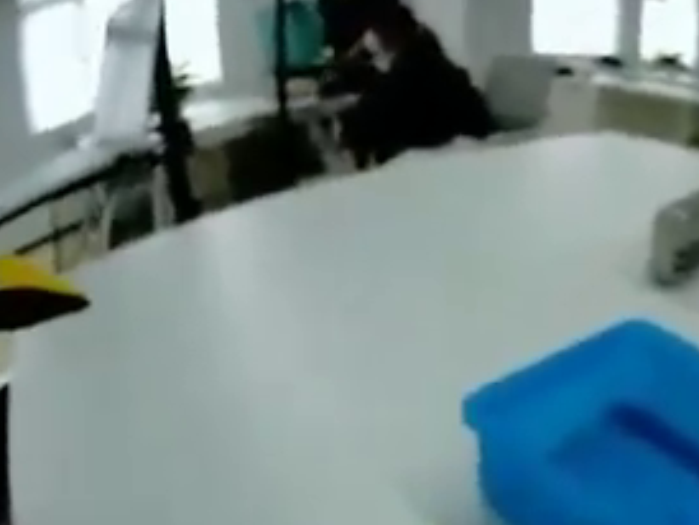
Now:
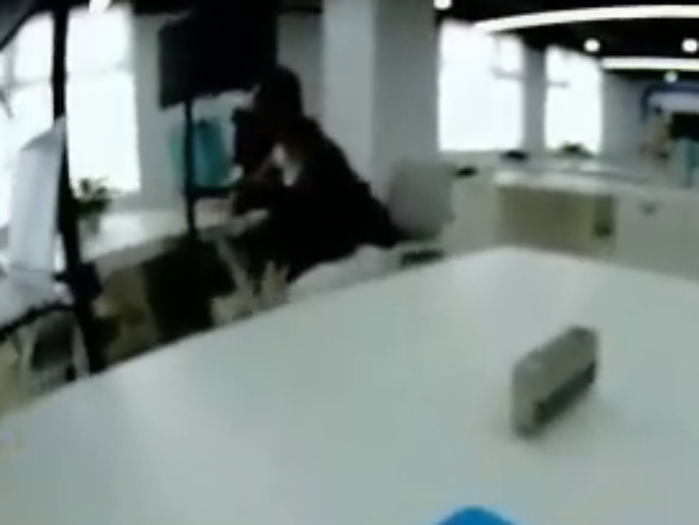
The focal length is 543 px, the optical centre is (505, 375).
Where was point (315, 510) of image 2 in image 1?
[441, 336]
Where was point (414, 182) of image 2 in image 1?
[511, 76]
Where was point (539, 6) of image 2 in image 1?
out of view
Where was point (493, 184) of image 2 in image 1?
[592, 84]
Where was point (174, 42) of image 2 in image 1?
out of view
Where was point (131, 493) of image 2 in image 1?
[228, 320]
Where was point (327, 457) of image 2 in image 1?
[452, 289]
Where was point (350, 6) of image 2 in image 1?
out of view
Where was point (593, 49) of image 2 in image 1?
out of view
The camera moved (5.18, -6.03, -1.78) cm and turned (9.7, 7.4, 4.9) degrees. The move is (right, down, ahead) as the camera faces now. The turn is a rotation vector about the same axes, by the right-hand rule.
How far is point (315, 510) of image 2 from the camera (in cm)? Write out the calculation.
Same point in image 1: (441, 336)
Lens distortion: too large to triangulate
Estimated depth ≈ 38.2 cm
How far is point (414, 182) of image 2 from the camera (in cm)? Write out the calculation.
Same point in image 1: (511, 76)
Lens distortion: too large to triangulate
Estimated depth ≈ 220.4 cm
